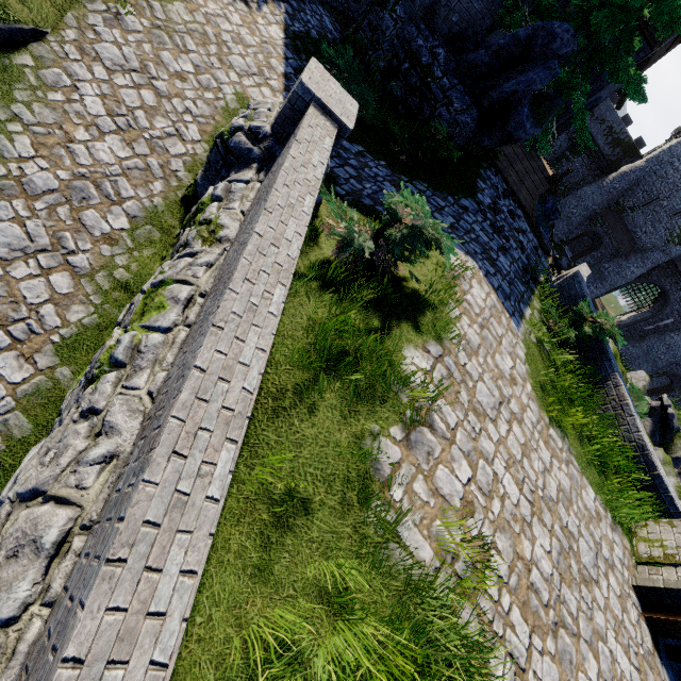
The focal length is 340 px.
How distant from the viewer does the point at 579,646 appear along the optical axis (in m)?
3.93

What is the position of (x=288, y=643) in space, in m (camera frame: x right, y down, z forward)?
(-0.33, 1.92, 2.15)

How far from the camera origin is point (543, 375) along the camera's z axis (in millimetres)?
6527

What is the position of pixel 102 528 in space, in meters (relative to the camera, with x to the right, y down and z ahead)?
(-1.48, 1.17, 2.12)

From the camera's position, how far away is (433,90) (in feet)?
33.2

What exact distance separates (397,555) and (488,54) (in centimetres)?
1252

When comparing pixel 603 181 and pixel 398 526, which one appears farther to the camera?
pixel 603 181

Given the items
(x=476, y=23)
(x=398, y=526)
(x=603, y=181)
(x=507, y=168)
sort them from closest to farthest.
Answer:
1. (x=398, y=526)
2. (x=476, y=23)
3. (x=507, y=168)
4. (x=603, y=181)

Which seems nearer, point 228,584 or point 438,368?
point 228,584

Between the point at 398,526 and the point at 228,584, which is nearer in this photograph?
the point at 228,584

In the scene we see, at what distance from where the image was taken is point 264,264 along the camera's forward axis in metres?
3.13

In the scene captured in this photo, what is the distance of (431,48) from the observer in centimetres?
1004

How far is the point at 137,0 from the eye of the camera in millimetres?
6703

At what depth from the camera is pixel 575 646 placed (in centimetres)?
387

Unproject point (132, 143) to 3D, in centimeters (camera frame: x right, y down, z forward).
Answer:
(-372, -353, 608)

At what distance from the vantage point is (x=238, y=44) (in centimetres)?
810

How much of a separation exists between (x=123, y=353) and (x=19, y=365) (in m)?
2.63

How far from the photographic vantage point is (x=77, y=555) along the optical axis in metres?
2.34

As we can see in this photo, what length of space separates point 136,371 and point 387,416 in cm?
251

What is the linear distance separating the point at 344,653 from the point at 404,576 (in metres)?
0.76

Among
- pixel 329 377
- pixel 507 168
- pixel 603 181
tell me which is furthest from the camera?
pixel 603 181

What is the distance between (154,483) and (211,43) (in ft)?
31.3

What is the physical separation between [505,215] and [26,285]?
11220mm
